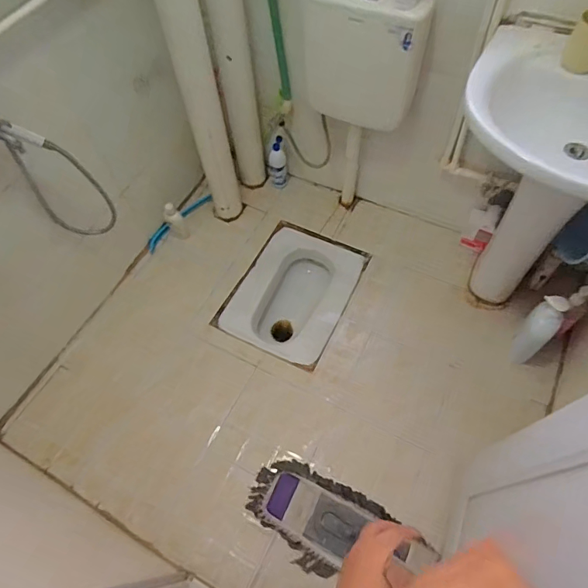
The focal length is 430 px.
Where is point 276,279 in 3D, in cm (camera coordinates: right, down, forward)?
(-7.1, -5.8, 175.7)

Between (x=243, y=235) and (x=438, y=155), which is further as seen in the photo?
(x=243, y=235)

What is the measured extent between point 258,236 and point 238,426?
0.82m

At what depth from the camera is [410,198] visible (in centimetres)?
160.9

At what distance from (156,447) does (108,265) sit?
27.02 inches

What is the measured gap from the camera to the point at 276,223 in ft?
6.15

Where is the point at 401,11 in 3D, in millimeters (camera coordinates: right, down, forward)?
(269, -708, 1086)

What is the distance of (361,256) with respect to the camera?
5.509ft

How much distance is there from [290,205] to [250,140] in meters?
0.31

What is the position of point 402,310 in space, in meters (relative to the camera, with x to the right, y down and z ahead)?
(0.411, 0.063, 1.636)

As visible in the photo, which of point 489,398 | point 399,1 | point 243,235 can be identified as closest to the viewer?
point 399,1

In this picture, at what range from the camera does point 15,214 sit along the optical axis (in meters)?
1.18

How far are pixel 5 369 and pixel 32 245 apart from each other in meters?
0.39

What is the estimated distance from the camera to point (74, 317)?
1530 mm

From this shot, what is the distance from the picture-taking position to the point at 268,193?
1.84m

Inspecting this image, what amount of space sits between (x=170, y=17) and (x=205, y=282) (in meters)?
0.88

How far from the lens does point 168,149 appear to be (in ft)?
5.33

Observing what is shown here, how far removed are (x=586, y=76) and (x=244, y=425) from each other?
131.6 centimetres

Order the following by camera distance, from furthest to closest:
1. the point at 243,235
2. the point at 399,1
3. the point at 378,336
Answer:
the point at 243,235, the point at 378,336, the point at 399,1

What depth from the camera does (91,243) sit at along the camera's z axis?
58.79 inches

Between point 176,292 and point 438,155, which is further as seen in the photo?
point 176,292

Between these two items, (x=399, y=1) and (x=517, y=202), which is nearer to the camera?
(x=399, y=1)

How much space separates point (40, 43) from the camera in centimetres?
107.0
